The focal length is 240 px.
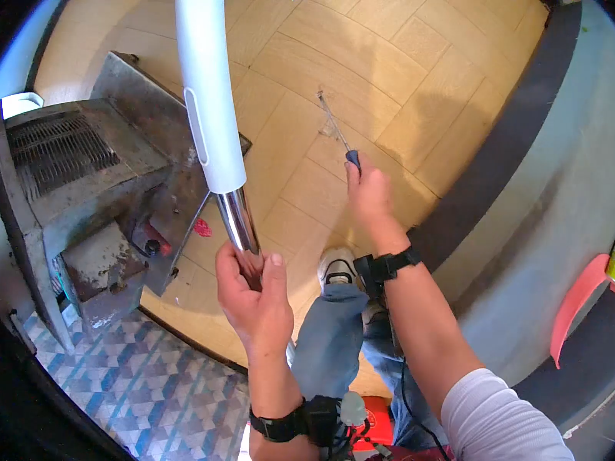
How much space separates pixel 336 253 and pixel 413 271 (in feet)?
1.021

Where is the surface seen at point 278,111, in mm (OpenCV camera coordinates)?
(-70, -275, 497)

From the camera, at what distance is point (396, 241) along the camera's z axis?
320 mm

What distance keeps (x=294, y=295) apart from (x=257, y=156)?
0.413 m

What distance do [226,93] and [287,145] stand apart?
0.428 m

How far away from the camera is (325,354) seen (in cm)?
37.7

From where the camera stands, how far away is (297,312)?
0.727 m

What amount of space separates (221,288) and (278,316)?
5.7cm

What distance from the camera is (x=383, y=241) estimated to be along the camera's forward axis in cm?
32.9

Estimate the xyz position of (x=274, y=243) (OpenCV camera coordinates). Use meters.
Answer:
(-0.090, 0.034, 0.644)

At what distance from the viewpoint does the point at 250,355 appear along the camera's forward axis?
0.205 metres

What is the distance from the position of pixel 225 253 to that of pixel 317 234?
423 millimetres

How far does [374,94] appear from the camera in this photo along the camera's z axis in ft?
1.494

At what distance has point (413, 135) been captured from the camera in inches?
18.78

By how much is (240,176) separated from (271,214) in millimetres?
451

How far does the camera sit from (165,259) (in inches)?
22.17

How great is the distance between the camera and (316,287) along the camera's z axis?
0.676 m

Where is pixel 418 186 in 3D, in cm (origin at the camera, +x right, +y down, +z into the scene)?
(26.8, -10.8, 52.3)
